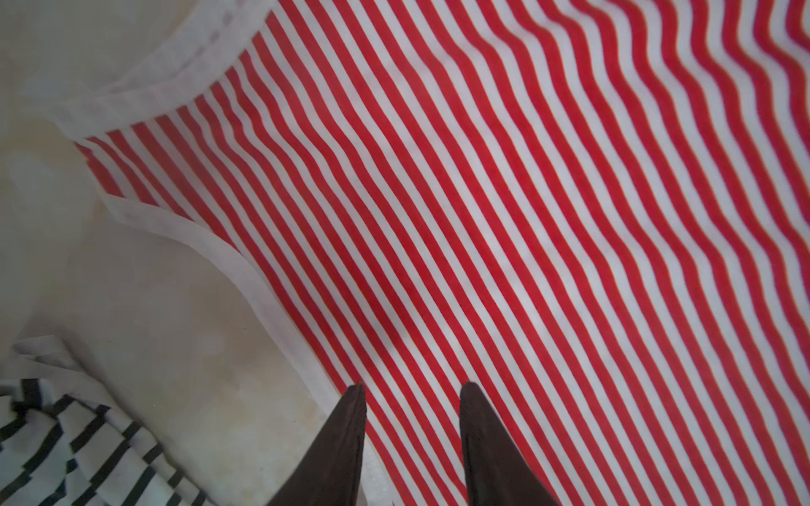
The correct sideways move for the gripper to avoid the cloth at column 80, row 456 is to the right.
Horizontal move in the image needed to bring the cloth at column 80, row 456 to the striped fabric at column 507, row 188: right.
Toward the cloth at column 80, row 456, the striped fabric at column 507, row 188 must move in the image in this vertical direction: down.
